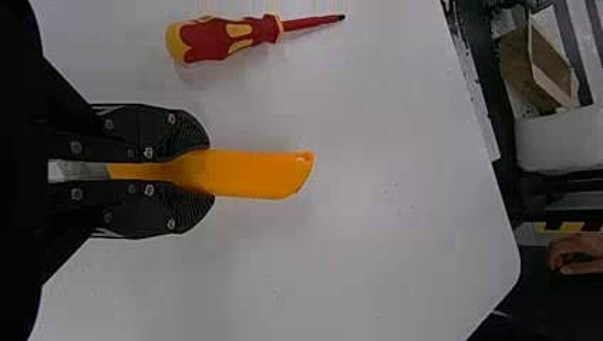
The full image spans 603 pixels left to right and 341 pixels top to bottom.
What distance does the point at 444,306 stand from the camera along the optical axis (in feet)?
1.194

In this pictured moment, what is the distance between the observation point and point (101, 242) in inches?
7.82

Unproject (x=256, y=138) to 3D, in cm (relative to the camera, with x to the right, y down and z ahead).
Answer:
(-4.3, -2.7, 26.8)

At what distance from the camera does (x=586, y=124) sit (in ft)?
5.647

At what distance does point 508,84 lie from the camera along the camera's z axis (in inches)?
84.30

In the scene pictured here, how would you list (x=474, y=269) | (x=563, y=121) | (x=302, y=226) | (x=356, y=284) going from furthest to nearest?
(x=563, y=121)
(x=474, y=269)
(x=356, y=284)
(x=302, y=226)

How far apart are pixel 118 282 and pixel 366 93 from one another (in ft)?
0.941

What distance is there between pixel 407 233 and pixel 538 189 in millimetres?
2180

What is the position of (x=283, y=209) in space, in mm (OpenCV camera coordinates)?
(-20, 36, 272)

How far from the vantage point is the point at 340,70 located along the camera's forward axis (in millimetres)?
330

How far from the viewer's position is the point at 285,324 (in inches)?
10.13

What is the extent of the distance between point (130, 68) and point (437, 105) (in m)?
0.356

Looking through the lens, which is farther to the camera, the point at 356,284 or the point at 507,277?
the point at 507,277

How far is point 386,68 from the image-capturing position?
0.368 m

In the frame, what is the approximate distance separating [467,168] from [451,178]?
41mm

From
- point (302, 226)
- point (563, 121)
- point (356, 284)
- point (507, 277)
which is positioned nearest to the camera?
point (302, 226)

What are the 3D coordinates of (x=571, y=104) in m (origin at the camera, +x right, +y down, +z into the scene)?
(1.842, -0.452, 2.131)

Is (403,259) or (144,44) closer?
(144,44)

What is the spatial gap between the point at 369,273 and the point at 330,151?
0.130m

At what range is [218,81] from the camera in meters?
0.257

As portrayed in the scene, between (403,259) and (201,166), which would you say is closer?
(201,166)

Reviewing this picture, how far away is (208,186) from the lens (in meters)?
0.212

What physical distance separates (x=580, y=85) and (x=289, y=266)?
3.948m
